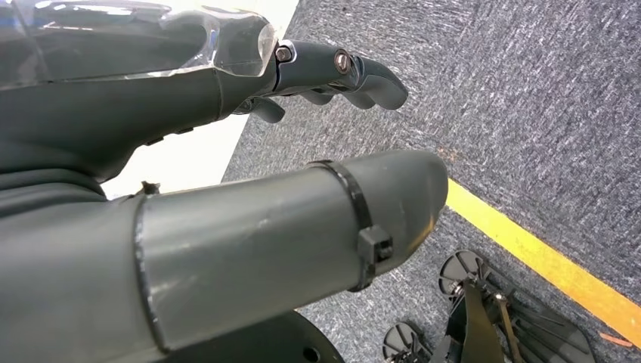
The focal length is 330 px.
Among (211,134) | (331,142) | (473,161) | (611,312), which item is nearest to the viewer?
(611,312)

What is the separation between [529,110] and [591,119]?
0.09 metres

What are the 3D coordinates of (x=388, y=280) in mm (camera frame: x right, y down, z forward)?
(146, 209, 706)

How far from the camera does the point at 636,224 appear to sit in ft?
1.41

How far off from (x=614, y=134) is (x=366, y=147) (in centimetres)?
44.2

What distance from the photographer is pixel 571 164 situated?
488 mm

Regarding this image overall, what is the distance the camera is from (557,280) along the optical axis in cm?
48.5

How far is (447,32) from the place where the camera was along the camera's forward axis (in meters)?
0.66

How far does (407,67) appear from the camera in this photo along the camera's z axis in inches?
28.19

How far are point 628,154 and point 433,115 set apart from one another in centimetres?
30.8

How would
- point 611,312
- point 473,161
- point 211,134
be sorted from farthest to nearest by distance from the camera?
1. point 211,134
2. point 473,161
3. point 611,312

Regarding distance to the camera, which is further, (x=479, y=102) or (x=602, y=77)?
(x=479, y=102)

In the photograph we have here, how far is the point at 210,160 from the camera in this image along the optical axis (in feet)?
3.86

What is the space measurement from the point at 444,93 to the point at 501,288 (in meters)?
0.37

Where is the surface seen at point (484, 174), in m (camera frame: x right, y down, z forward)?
(0.292, -0.017, 0.580)

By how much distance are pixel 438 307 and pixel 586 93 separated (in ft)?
1.41

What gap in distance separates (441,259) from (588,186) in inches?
10.26

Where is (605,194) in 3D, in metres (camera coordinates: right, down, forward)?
(0.401, 0.015, 0.456)

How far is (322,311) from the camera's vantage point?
0.84 meters

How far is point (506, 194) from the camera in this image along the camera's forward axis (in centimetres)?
54.9

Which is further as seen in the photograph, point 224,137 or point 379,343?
point 224,137

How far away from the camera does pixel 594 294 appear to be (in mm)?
453
